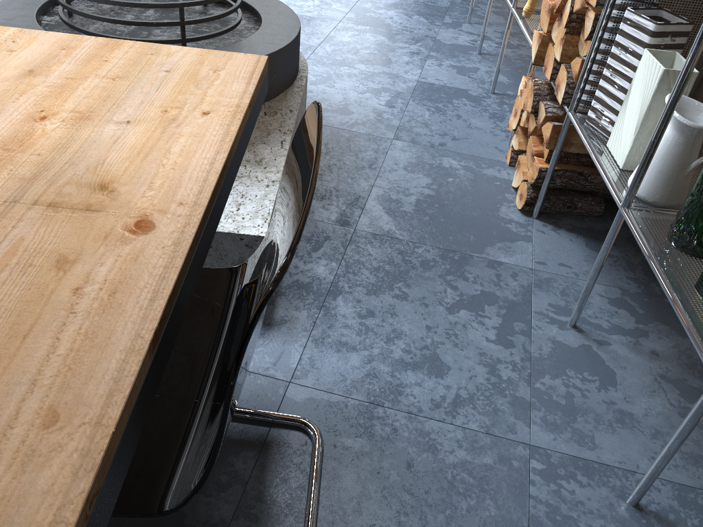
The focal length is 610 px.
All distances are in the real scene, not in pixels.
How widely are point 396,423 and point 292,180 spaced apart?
0.80 m

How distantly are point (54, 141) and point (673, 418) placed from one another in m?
1.54

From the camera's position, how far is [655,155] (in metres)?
1.51

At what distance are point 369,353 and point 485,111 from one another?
1727 millimetres

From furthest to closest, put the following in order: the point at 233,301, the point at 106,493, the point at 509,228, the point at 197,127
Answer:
the point at 509,228 > the point at 233,301 > the point at 197,127 > the point at 106,493

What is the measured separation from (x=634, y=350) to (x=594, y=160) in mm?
554

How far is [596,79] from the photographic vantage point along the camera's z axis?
1924mm

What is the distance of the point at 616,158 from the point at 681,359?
0.60 meters

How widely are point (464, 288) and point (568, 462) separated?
2.04 feet

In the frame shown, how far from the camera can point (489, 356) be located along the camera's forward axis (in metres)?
1.67

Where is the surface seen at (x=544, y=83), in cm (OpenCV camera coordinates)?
(70, -65, 222)

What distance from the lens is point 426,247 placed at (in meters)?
2.03

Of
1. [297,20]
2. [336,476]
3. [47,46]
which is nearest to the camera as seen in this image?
[47,46]

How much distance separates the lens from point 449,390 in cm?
156

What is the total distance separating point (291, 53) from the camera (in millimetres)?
2244

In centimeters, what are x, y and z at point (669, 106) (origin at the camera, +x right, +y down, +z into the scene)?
(71, -35, 136)

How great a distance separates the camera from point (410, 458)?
1.39 m

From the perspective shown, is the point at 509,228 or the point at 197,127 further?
the point at 509,228

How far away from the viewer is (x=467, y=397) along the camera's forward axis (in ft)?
5.07

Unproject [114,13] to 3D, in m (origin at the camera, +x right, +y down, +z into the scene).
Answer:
(-0.91, -0.96, 2.35)

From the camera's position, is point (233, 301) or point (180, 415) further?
point (233, 301)

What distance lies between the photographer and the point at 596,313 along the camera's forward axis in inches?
72.9

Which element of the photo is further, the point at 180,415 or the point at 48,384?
the point at 180,415
